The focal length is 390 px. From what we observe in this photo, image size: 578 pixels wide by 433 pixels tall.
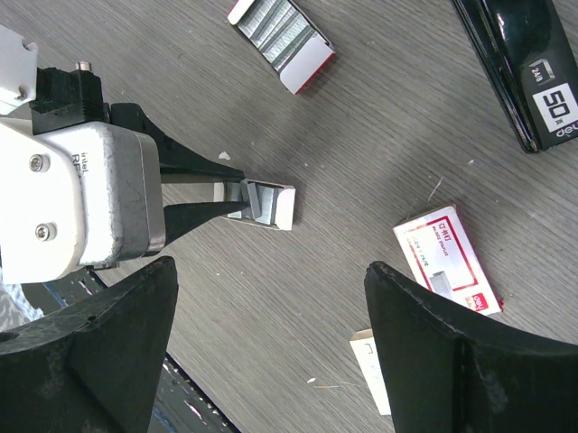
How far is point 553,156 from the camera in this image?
21.0 cm

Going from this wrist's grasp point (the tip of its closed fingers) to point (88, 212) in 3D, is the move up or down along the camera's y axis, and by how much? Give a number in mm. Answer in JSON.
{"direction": "up", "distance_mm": 21}

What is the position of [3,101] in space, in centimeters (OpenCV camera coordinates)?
(-7.8, -3.2, 10.4)

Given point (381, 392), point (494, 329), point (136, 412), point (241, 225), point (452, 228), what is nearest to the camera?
point (494, 329)

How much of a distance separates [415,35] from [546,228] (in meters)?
0.131

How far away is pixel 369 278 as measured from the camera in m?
0.144

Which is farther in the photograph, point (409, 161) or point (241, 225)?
point (241, 225)

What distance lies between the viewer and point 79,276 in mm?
398

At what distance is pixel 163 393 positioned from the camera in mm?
372

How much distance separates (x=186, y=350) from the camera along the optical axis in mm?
350

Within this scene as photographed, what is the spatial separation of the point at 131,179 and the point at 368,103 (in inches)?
6.82

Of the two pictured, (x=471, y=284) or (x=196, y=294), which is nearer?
(x=471, y=284)

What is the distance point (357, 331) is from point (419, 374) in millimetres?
187

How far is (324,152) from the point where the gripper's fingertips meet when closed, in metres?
0.134

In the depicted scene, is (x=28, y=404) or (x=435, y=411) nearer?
(x=28, y=404)

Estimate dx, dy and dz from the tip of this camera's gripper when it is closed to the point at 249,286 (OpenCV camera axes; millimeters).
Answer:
(-24, 36, 159)

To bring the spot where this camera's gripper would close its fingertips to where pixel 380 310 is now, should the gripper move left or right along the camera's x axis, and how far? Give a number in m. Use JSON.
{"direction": "right", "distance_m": 0.037}

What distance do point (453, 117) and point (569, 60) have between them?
0.065 m

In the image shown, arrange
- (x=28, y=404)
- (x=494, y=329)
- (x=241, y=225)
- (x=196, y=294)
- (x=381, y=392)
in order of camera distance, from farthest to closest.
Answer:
(x=196, y=294) > (x=241, y=225) > (x=381, y=392) > (x=494, y=329) > (x=28, y=404)

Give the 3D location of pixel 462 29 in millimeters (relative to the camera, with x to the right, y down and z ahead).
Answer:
(96, -103, 218)

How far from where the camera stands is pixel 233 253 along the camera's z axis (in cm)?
30.9

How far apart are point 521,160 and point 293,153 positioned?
137mm

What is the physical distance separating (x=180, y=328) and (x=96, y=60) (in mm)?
250

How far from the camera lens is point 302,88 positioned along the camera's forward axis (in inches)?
9.92

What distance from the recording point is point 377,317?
0.134m

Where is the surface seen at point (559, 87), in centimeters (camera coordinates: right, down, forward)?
(11.7, -5.6, 17.1)

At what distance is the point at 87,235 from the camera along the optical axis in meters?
0.109
